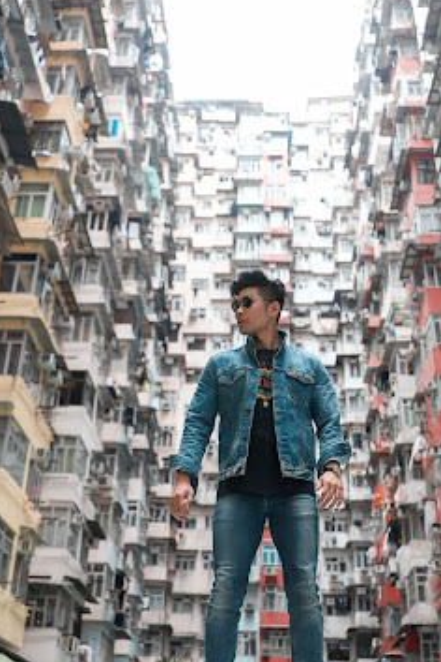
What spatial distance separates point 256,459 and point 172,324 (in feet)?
217

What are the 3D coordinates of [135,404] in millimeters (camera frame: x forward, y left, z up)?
(49780, 4842, -4195)

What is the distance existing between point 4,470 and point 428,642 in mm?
24696

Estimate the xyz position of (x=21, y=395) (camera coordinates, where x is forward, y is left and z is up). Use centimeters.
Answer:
(2795, 635, -205)

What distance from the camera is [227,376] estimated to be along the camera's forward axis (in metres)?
5.62

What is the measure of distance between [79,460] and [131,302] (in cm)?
1538

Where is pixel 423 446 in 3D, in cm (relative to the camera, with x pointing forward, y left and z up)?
(4028, -943, -533)

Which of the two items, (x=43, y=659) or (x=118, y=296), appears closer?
(x=43, y=659)

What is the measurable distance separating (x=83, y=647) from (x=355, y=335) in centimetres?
4132

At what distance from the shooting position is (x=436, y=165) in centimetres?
4280

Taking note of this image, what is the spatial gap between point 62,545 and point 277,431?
2909cm

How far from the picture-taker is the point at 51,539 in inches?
1303

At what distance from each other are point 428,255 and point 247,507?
124 feet

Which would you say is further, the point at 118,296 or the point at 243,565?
the point at 118,296

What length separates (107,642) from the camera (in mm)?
44340

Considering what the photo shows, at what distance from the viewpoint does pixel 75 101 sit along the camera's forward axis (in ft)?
113

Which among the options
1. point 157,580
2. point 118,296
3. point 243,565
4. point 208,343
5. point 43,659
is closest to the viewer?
point 243,565

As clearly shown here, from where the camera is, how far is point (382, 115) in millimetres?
52566

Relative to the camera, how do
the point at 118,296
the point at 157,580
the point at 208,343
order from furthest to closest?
the point at 208,343
the point at 157,580
the point at 118,296

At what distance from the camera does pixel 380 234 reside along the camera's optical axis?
5361 centimetres

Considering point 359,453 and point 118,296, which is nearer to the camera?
point 118,296

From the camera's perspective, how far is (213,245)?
7885 centimetres

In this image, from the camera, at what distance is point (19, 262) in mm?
29900
